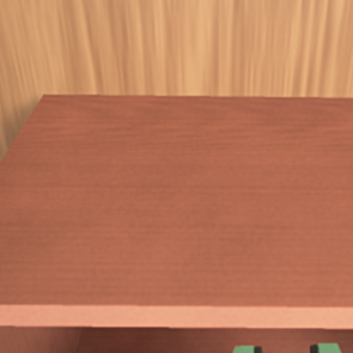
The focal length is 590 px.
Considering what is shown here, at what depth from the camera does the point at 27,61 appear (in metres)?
0.16

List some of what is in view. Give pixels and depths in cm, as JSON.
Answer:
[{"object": "bin", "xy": [261, 256], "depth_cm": 10.8}]

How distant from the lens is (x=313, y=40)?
147 mm

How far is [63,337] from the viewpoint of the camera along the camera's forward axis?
16.8 centimetres

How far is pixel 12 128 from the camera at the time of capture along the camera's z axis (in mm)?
174
